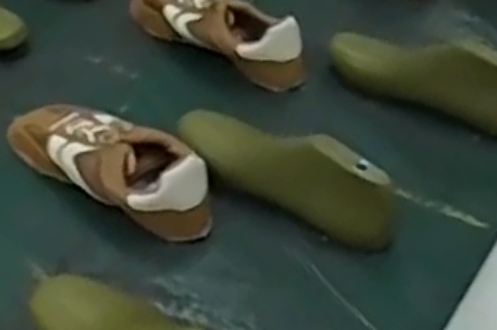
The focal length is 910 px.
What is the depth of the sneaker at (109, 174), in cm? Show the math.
Opposite edges: (13, 119), (212, 227)
Physical size parallel to the image plane ≈ 21.1 cm
Size in pixels = sqrt((212 - 13)^2 + (227 - 119)^2) = 226 px
Depth = focal length * physical size / size in pixels = 910 * 21.1 / 226 = 85.0 cm
